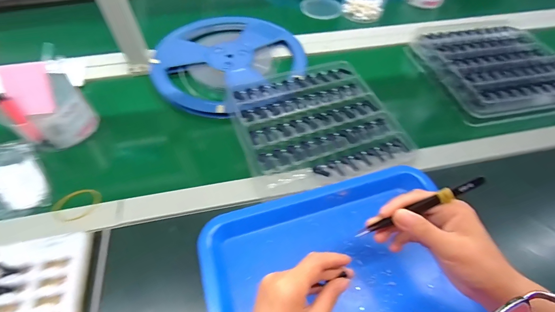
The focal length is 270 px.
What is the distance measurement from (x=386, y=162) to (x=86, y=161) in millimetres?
536

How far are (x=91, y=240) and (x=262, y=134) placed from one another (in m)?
0.280

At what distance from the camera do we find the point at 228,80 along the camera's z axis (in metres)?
0.537

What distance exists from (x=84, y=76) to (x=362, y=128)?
56.4cm

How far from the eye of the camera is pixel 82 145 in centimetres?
49.5

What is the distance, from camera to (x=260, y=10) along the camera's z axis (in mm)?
1305

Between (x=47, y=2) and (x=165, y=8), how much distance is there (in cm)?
34.0

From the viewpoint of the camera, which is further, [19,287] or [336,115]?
[336,115]

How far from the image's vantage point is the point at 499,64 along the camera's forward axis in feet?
1.771

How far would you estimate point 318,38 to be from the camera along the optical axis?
71.8 centimetres

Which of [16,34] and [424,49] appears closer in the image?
[424,49]

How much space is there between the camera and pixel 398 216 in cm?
26.4

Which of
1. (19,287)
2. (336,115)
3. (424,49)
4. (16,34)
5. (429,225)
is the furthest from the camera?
(16,34)

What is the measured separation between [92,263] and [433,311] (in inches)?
16.74

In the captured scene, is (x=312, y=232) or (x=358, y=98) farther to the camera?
(x=358, y=98)

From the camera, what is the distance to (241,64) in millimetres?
565

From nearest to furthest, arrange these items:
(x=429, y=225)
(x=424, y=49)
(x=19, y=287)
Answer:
(x=429, y=225), (x=19, y=287), (x=424, y=49)

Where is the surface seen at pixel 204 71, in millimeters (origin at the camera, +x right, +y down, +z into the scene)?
(-151, -176, 565)

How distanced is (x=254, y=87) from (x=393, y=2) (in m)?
0.680

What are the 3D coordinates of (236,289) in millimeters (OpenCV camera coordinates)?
(-51, 168, 343)

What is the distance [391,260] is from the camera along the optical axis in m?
0.353

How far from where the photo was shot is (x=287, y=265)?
14.37 inches

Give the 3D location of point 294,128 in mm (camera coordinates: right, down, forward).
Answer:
(28, -47, 459)
